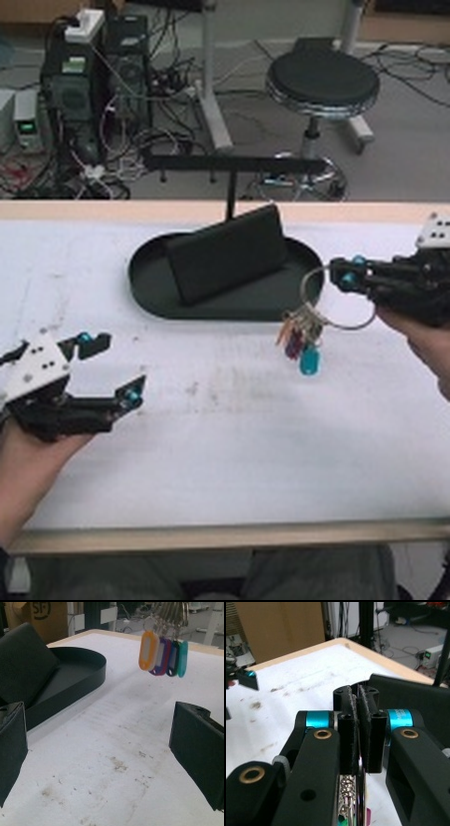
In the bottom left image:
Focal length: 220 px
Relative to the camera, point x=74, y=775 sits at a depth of 204 mm.
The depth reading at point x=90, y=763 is 219 mm.
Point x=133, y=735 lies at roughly 261 mm from the camera.
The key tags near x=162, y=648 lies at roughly 305 mm from the camera.
